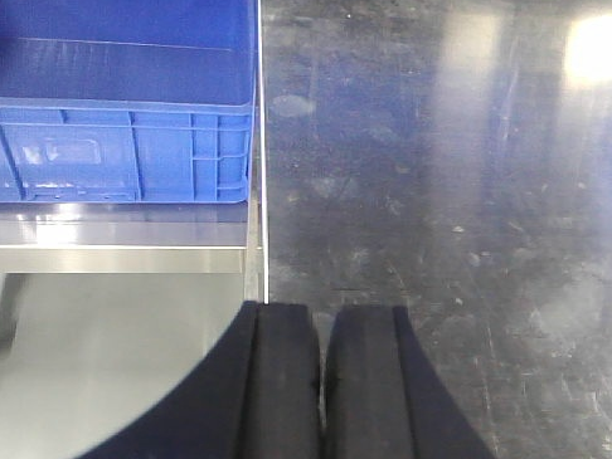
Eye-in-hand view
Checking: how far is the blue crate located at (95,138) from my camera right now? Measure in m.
0.632 m.

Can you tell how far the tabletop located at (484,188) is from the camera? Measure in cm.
Depth: 30.7 cm.

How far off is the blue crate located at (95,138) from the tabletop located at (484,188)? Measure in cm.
About 45.0 cm.

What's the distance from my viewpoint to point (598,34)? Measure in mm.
Roughly 412 mm.

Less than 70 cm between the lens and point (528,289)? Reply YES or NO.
YES

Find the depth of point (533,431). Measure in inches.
9.1 in from the camera.

